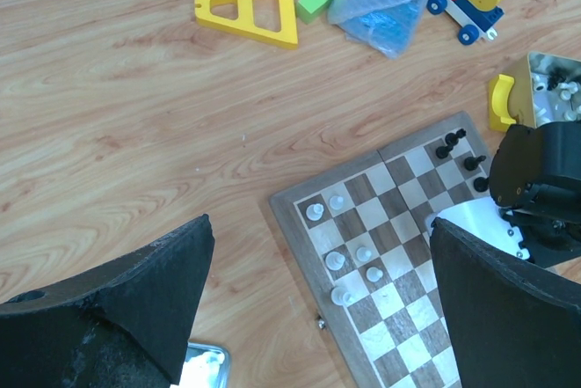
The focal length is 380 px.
Find the left/right offset of the board near (396,185) relative to the tips of the gripper.
Options: 8.6cm to the left | 8.6cm to the right

8.6cm to the right

What's the approach distance from the fingertips to the board near (396,185)?
Options: 9.1cm | 19.9cm | 4.1cm | 1.9cm

19.9cm

